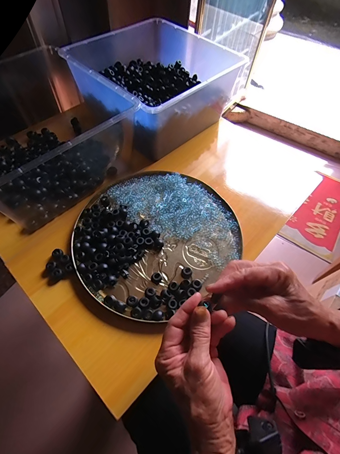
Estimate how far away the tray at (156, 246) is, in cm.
43.6
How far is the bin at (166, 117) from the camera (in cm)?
56.4
